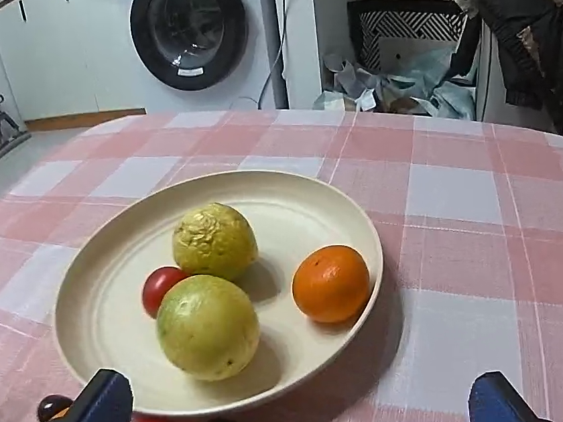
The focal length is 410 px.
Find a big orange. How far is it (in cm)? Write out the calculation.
Position in the image: (332, 281)
Opposite edges: (292, 284), (370, 284)
Size in the image = 370 - 292 = 78 px
Real size ≈ 3.7 cm
Distance from the camera = focal length * real size / size in the image = 410 * 3.7 / 78 = 19.4 cm
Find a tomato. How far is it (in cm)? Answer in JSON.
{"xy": [167, 272], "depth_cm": 21.4}
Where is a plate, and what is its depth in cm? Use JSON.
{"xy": [298, 215], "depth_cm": 27.9}
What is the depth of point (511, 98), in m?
0.813
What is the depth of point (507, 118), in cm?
85.6
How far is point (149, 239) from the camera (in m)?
0.284
